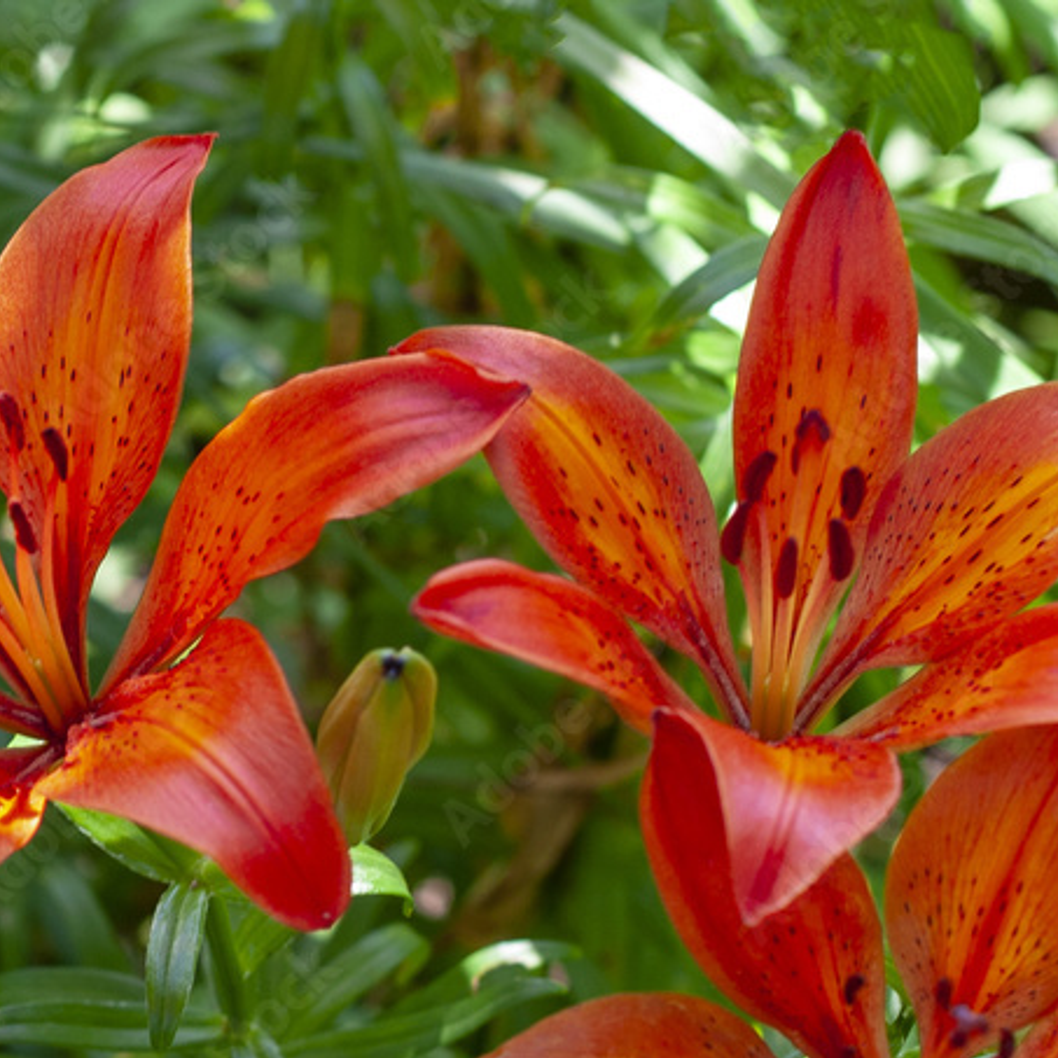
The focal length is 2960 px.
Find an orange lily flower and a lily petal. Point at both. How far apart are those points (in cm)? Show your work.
Orange lily flower: pixel (17, 613), depth ≈ 37.6 cm
Lily petal: pixel (820, 393), depth ≈ 36.5 cm
Difference in the image plane ≈ 10.3 cm
Depth difference = 37.6 - 36.5 = 1.1 cm
Total distance = sqrt(difference in the image plane^2 + depth difference^2) = sqrt(10.3^2 + 1.1^2) = 10.4 cm
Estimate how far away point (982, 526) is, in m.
0.361
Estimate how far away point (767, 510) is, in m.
0.372
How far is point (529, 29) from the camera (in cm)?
47.3
